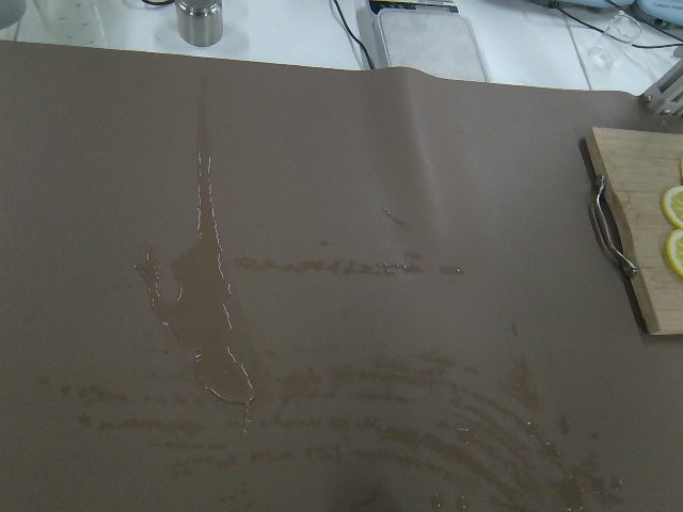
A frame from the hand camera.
Q: When you look at this picture and think about how far things are from the camera, which would you say is nearer, the spot at (284,489) or the spot at (564,223)? Format: JSON
A: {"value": "spot at (284,489)"}
Q: I'd like to know the distance between the spot at (319,29) and the spot at (284,489). Report lengths in cm. A rough figure will do. Format: JSON
A: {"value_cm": 60}
Q: is the camera less than 78 centimetres away from the spot at (269,288)
Format: JSON
A: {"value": true}
Q: Give me the range from the camera to the spot at (319,29). Report lengths in cm. A rough figure will do. Format: JSON
A: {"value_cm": 70}
Q: depth of the spot at (576,143)
Report lengths in cm. A rough figure will do. Format: JSON
A: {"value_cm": 57}
Q: How far into the scene is the spot at (308,322), counting from the camera, in cm? A rough figure will do. Format: JSON
A: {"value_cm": 42}
